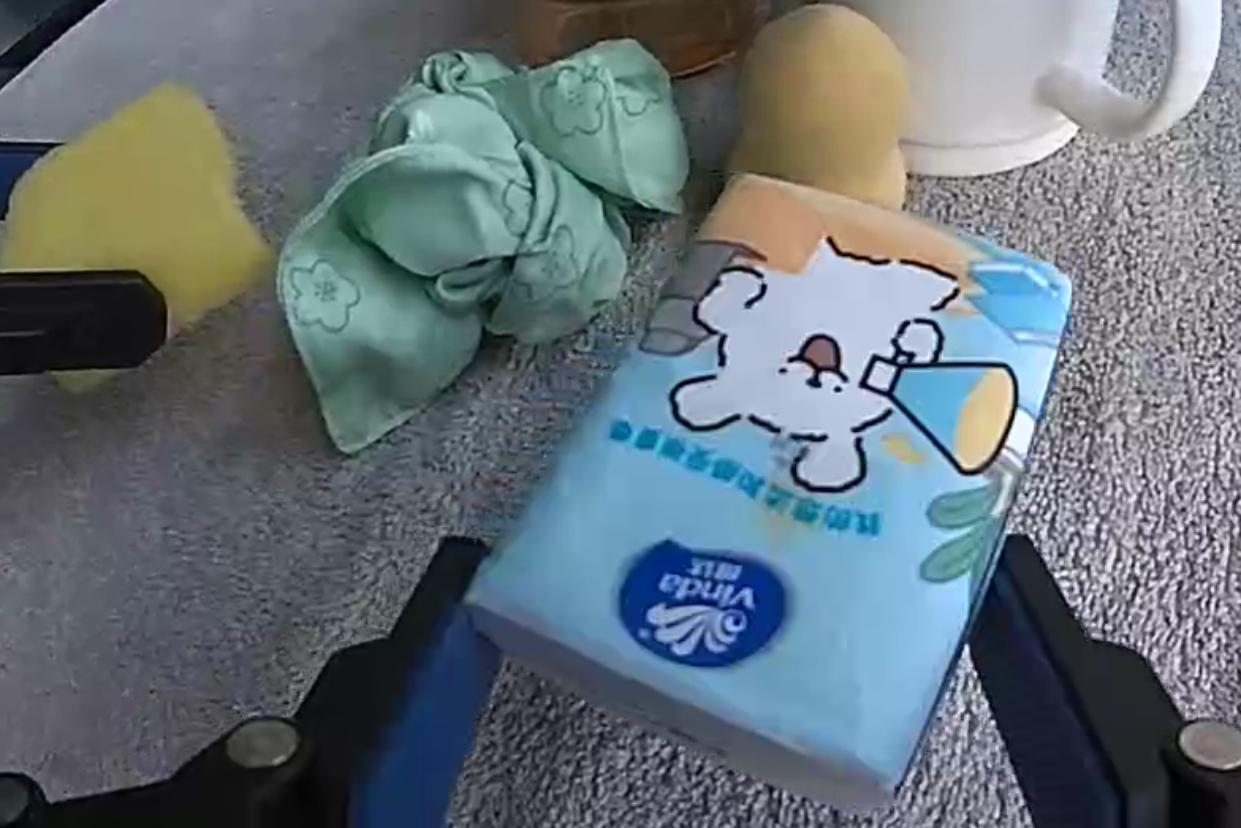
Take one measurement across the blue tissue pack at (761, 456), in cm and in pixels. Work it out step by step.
True span: about 5.1 cm
Edge pixels: (606, 385), (997, 565)
Span in pixels = sqrt((997 - 606)^2 + (565 - 385)^2) = 430 px
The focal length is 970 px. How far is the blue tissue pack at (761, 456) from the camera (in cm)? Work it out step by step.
Depth = focal length * true span / span in pixels = 970 * 5.1 / 430 = 11.5 cm
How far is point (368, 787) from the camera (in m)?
0.07
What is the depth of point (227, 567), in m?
0.17
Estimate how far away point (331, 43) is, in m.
0.31
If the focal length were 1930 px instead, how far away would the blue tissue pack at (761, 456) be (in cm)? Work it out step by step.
Depth = focal length * true span / span in pixels = 1930 * 5.1 / 430 = 22.9 cm
